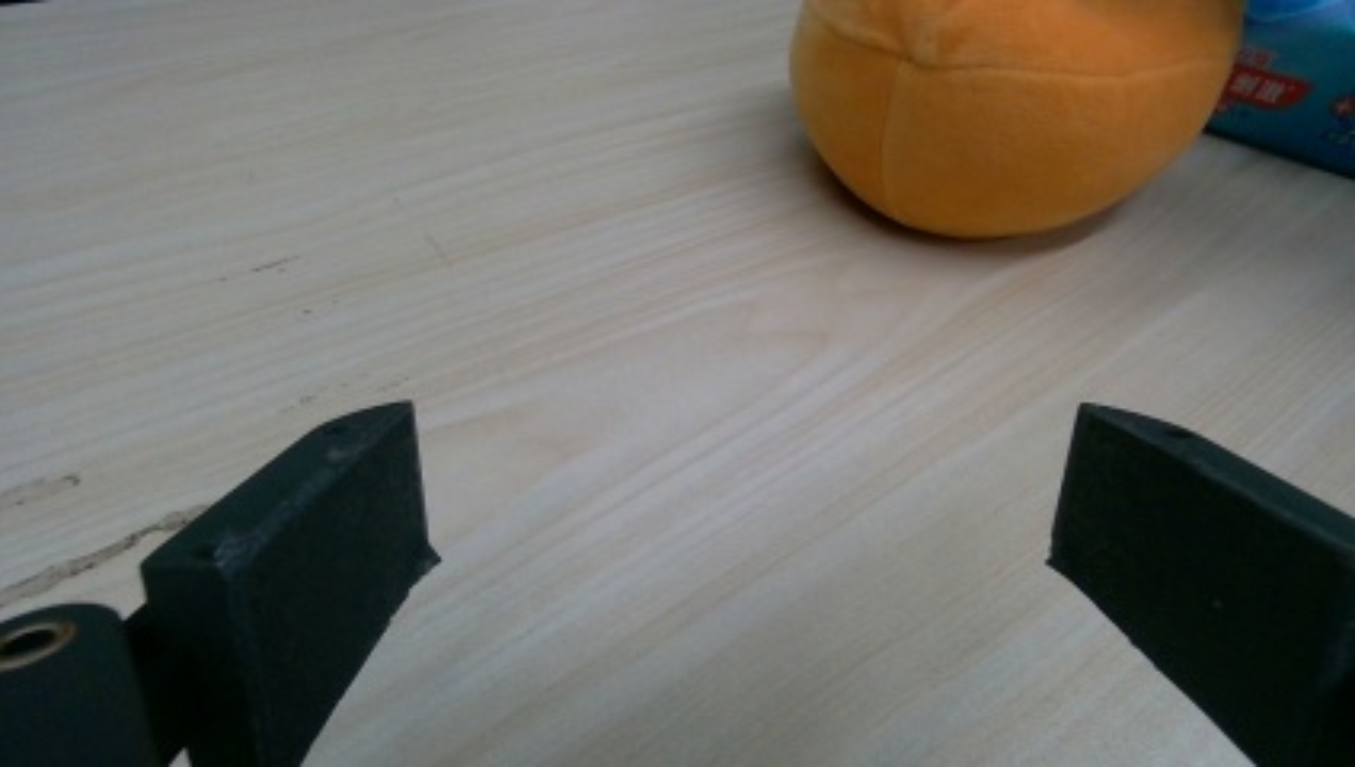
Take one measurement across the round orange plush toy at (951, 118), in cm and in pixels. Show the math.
Actual size ≈ 12.5 cm
Opposite edges: (803, 118), (1206, 118)
Apparent size = 1206 − 803 = 403 px
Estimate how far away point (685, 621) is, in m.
0.138
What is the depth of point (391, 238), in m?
0.217
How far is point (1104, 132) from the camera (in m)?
0.200
